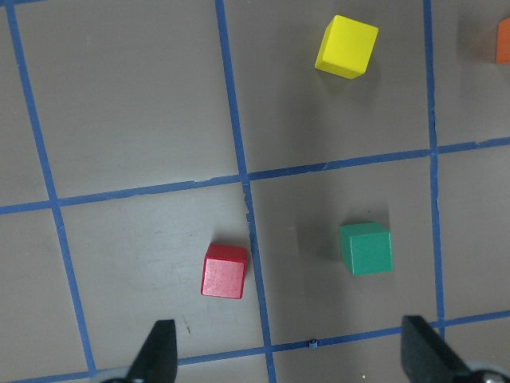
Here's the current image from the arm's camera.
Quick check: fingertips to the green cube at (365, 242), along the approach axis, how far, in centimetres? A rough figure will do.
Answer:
About 27 cm
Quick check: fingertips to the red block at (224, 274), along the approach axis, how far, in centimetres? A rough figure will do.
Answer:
About 26 cm
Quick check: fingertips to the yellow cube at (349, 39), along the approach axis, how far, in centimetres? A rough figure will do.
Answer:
About 25 cm
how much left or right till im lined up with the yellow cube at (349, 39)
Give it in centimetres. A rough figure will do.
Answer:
Right by 8 cm
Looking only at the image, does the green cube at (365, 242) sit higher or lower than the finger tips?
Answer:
Higher
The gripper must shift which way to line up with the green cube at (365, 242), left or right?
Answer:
Right
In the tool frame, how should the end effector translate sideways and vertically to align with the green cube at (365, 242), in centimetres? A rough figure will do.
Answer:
Right by 11 cm and down by 3 cm
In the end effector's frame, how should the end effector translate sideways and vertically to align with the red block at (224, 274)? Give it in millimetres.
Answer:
Left by 52 mm and down by 67 mm
